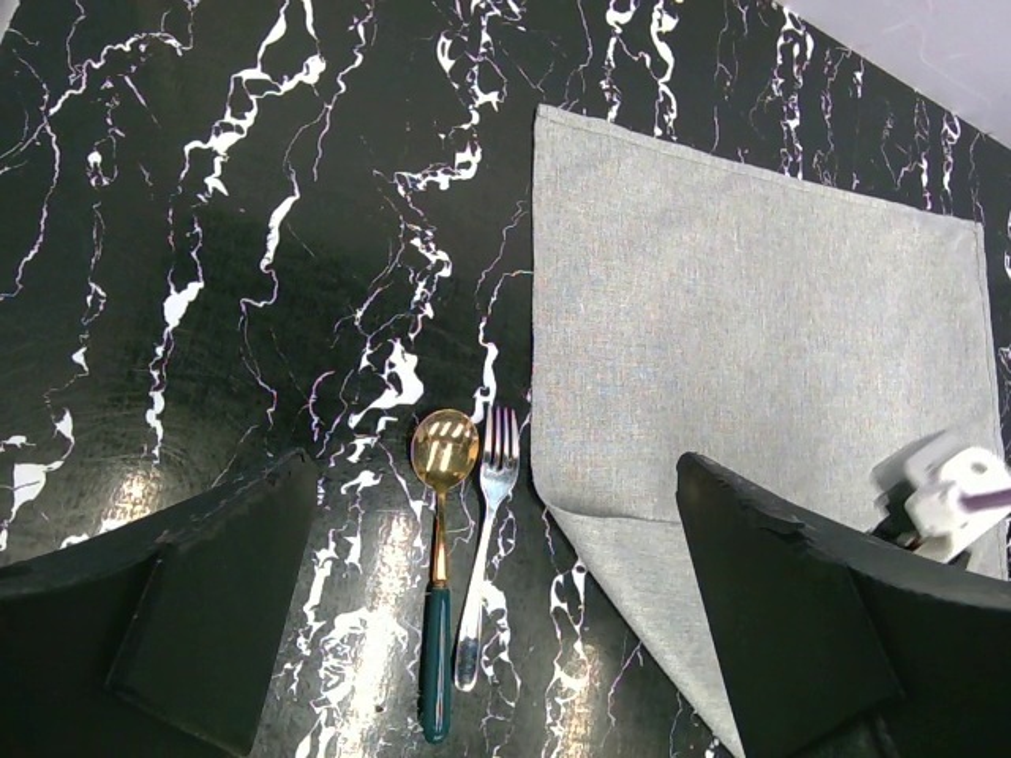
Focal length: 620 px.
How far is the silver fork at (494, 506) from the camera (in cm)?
36.5
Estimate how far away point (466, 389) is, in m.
0.380
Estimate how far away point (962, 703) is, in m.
0.061
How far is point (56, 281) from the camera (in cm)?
30.2
